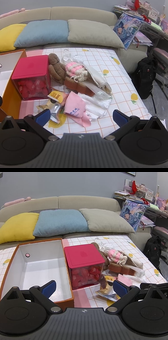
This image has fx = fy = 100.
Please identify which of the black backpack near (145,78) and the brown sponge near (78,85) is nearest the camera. The brown sponge
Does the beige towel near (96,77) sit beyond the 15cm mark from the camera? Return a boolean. True
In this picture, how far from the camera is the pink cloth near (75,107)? 30.2cm
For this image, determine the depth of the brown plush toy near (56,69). 36.0cm
